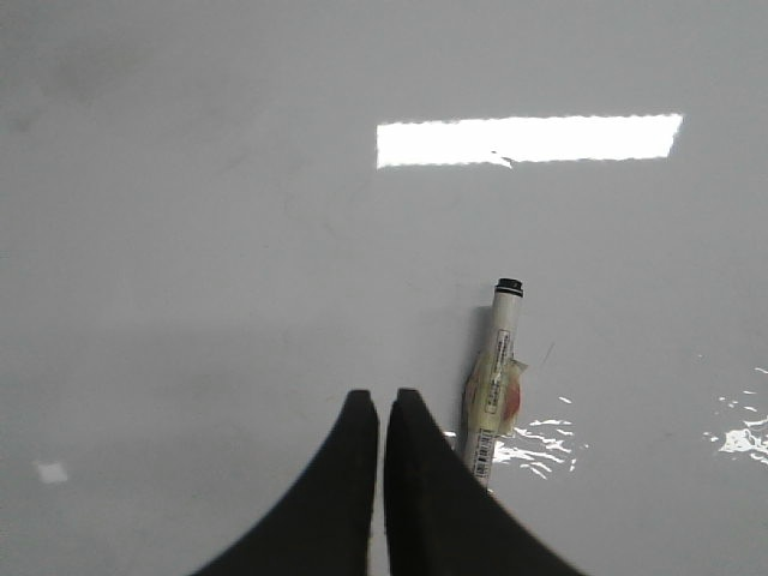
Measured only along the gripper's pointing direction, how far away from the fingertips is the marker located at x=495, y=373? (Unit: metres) 0.174
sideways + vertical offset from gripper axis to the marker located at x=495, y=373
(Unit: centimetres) right by 6.1, down by 9.2
